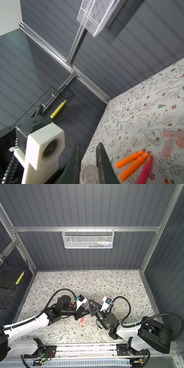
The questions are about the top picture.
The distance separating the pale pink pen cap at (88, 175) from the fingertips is 35 mm.
